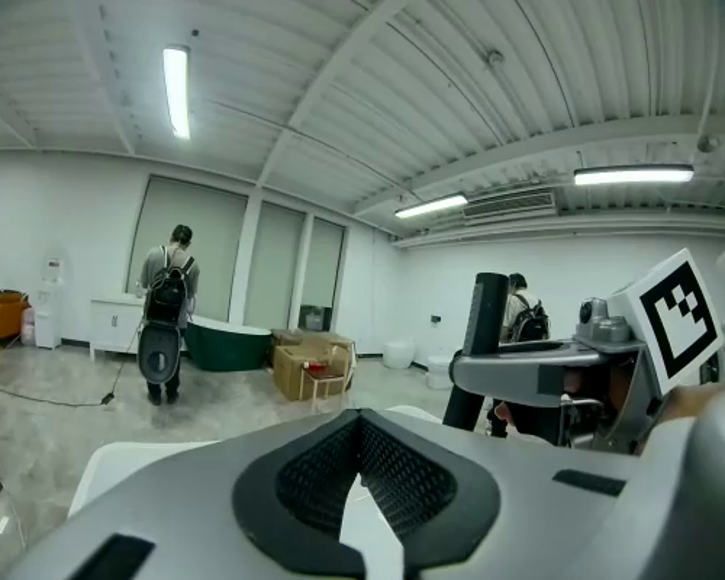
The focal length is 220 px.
Of point column 235, row 303 and point column 453, row 200, is the latter farther from the camera? Return JSON.
Answer: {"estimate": false}
Depth estimate for point column 544, row 251, please. (Unit: feet) Return JSON.
Answer: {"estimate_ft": 9.0}
Need depth of point column 213, row 400 from the camera. (Unit: feet) Return JSON.
Answer: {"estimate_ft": 5.7}
Checking: how far is point column 392, row 282 from point column 453, row 200? (Unit: feet) Return JSON.
Answer: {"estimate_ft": 7.9}
How far away from the viewer does point column 525, row 154 sit? (Unit: feet) Return JSON.
Answer: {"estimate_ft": 5.3}
Could you check if point column 392, row 282 is closer to the camera than 20 ft? Return JSON.
Answer: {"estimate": true}
If you measured straight from point column 190, row 171 to point column 235, row 303 with a ruler, what would you get? (Unit: feet) Return JSON.
Answer: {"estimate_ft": 7.0}
